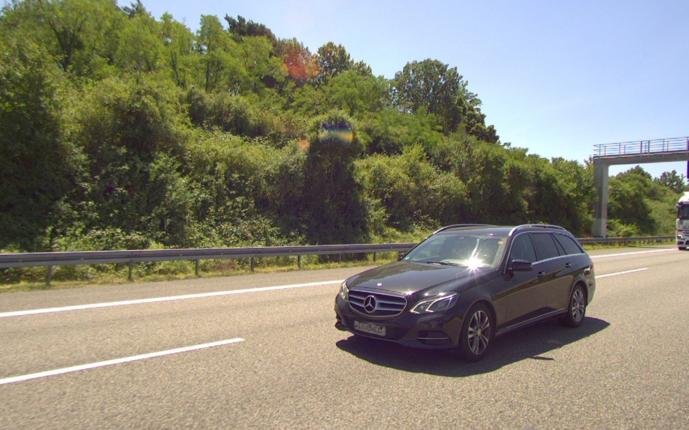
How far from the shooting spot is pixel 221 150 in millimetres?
20999

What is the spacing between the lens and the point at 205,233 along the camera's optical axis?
17650 millimetres

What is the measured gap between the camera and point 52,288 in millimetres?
10369

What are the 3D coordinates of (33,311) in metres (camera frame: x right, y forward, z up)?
(-5.19, 7.64, -1.56)

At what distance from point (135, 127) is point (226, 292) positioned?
432 inches

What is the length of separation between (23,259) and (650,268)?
19033 millimetres

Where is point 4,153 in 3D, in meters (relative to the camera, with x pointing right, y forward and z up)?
(-10.95, 14.72, 1.91)

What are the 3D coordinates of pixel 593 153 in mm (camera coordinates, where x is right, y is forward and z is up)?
(25766, 52897, 6098)

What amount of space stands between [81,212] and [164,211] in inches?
107

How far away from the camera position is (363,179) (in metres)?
25.0

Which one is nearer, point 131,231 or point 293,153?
point 131,231

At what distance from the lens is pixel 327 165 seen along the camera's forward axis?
2362cm

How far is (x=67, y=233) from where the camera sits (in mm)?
14563

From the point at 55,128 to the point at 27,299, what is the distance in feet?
27.5

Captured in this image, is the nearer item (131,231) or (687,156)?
(131,231)

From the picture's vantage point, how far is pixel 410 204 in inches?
1130

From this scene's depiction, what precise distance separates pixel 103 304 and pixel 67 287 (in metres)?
2.33

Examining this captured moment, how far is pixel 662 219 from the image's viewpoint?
61156mm

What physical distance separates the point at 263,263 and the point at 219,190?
409 cm

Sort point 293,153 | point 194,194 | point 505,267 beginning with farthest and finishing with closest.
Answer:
1. point 293,153
2. point 194,194
3. point 505,267

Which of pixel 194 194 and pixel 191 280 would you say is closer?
pixel 191 280

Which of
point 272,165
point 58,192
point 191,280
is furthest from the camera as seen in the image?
point 272,165

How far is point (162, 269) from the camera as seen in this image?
14.9m
